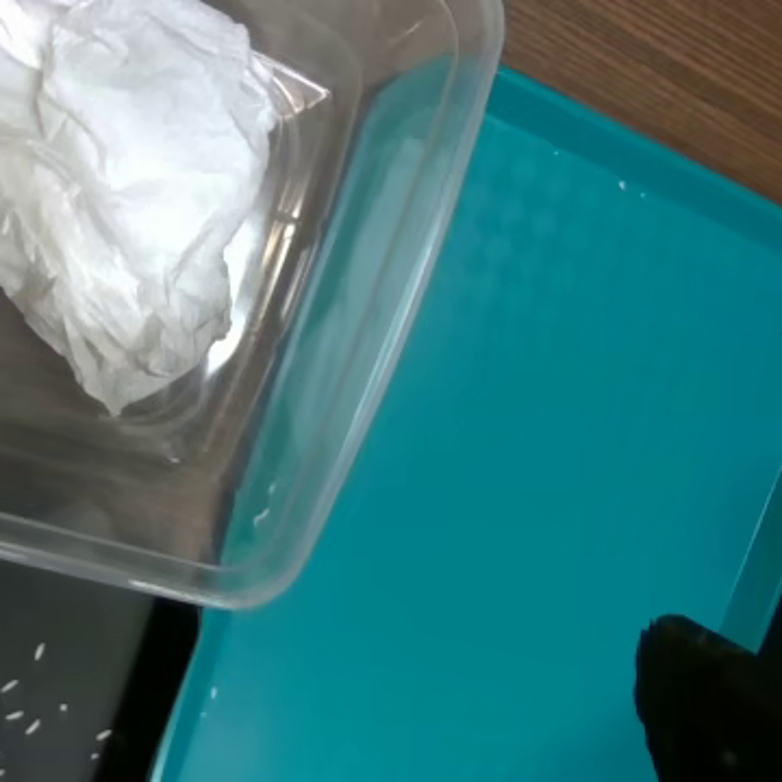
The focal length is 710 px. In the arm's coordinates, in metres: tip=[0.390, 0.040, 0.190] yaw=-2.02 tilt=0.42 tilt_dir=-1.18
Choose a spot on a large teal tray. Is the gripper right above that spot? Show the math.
Large teal tray: at (578, 498)
Spot straight below the gripper: (162, 406)
Gap right in the picture ≈ 0.199 m
Gap up in the picture ≈ -0.052 m
Picture right, in the arm's axes = (cos(yaw), sin(yaw)) = (cos(-2.02), sin(-2.02)) = (-0.434, -0.901)
Picture up, in the arm's axes = (-sin(yaw), cos(yaw)) = (0.901, -0.434)
Move = gap right × picture right + gap up × picture up = 0.199 × (-0.434, -0.901) + (-0.052) × (0.901, -0.434) = (-0.133, -0.157) m
New position = tip + move = (0.390, 0.040) + (-0.133, -0.157) = (0.257, -0.117) m
Distance to move = √((-0.133)² + (-0.157)²) = 0.206 m
Lined up (within 0.02 m)? 0.206 ≥ 0.02, so no
